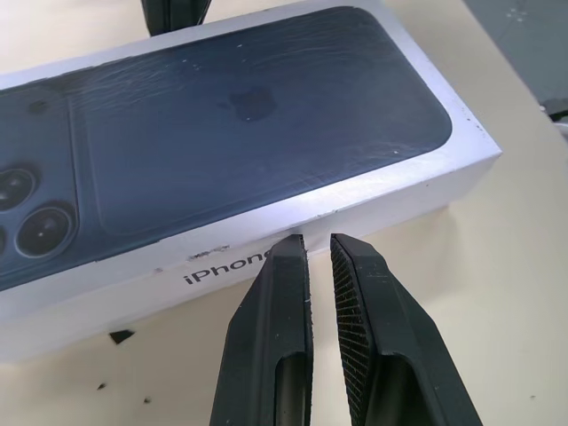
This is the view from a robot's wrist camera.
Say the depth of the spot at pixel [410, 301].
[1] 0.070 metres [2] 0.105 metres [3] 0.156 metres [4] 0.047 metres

1

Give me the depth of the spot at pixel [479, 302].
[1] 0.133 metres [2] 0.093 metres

1

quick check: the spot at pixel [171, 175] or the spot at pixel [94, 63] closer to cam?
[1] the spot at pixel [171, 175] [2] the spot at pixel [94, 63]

1

